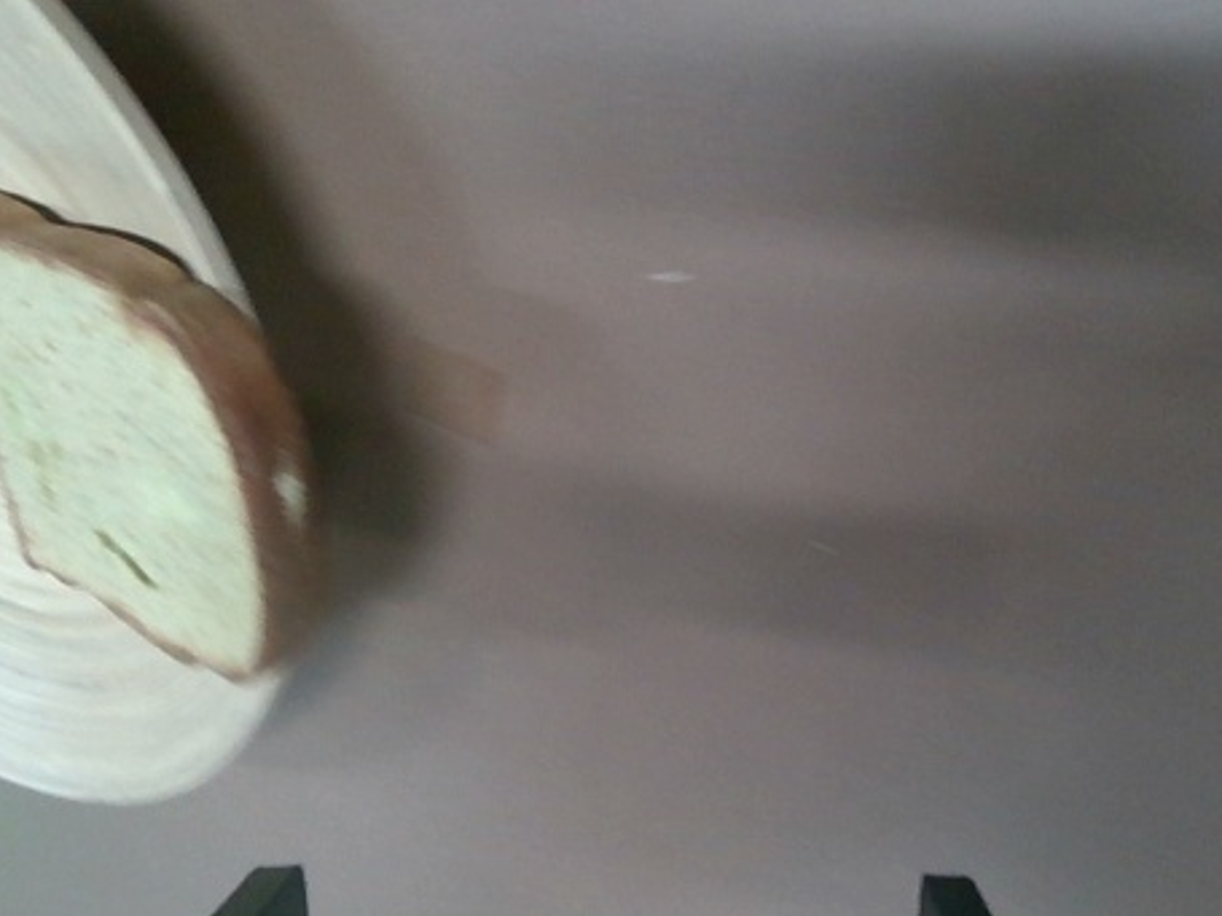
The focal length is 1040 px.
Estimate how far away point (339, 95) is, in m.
0.249
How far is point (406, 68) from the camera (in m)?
0.241
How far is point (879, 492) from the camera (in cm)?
24.8
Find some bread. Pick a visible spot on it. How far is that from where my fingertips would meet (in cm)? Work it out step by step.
Where the fingertips would meet: at (623, 898), depth ≈ 16.4 cm
Bread: at (138, 415), depth ≈ 24.6 cm
Ahead = object depth - fingertip depth = 24.6 - 16.4 = 8.2 cm
Right of the fingertips ≈ -12.1 cm
Down from the fingertips ≈ -8.5 cm
Straight-line distance = √(ahead² + right² + down²) = √(8.2² + (-12.1)² + (-8.5)²) = 16.9 cm
